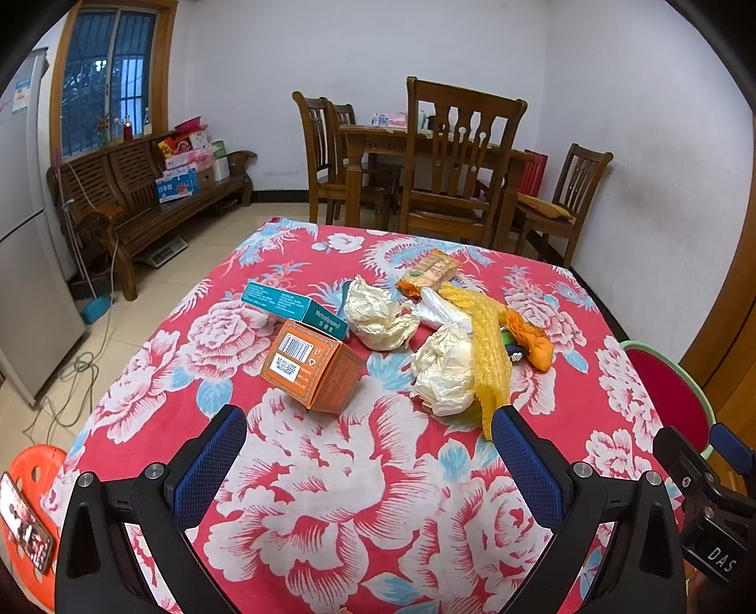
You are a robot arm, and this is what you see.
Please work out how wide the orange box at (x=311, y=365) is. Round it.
4 cm

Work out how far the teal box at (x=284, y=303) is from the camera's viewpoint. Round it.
21 cm

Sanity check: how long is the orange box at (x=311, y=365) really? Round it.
6 cm

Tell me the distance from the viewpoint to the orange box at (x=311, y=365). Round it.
17 cm

